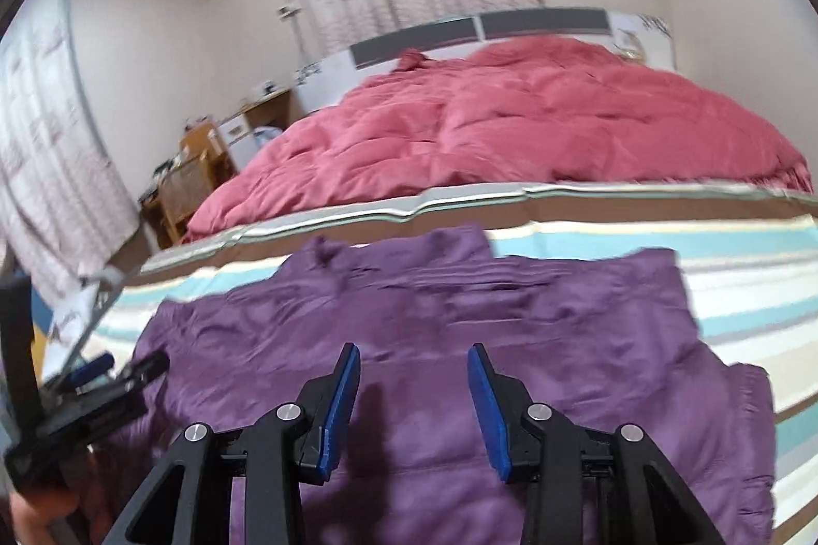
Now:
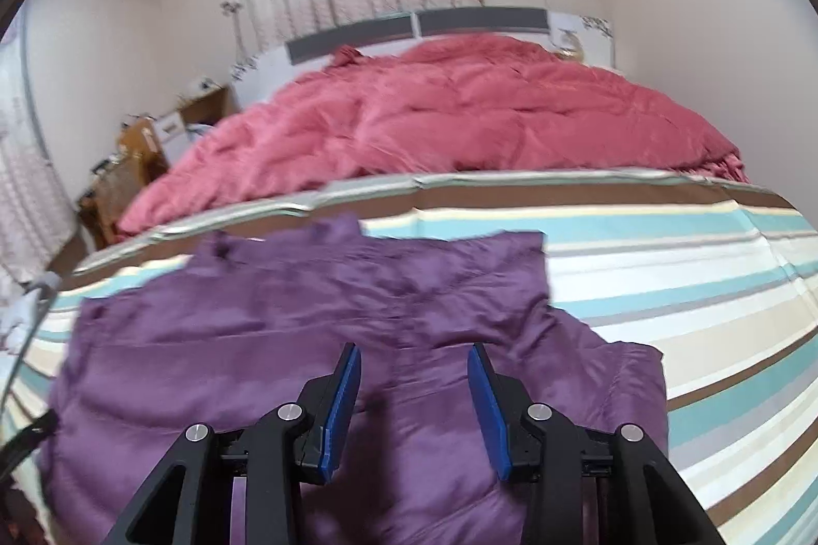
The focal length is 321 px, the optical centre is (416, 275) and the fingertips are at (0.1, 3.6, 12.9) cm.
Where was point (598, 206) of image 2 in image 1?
[698, 221]
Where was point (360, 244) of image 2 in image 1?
[501, 264]
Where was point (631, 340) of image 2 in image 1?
[745, 361]
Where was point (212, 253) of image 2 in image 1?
[312, 260]
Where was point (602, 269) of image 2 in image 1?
[713, 288]
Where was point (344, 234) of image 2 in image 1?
[471, 246]
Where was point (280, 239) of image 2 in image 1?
[391, 248]
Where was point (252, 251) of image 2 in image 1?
[358, 259]
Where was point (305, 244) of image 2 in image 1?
[426, 256]
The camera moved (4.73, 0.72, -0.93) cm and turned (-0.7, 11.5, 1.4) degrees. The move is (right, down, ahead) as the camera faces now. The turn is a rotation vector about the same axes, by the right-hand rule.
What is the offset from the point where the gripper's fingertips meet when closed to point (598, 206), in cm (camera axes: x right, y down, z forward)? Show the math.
Match in image 1: (698, 221)
Lens distortion: too large to triangulate
Estimated depth ≈ 28.6 cm
Right of the camera ≈ 18.8 cm
Down from the camera ≈ -7.1 cm
Offset = (right, down, depth) - fingertips = (18.8, -7.1, 28.6) - (0.1, 3.6, 12.9) = (18.7, -10.7, 15.7) cm
Between the fingers? no
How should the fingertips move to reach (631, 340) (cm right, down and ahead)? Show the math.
Match in image 1: (745, 361)
Lens distortion: too large to triangulate
Estimated depth ≈ 17.8 cm
Right of the camera ≈ 14.6 cm
Down from the camera ≈ 4.4 cm
Offset = (right, down, depth) - fingertips = (14.6, 4.4, 17.8) - (0.1, 3.6, 12.9) = (14.5, 0.8, 4.9) cm
Between the fingers? no
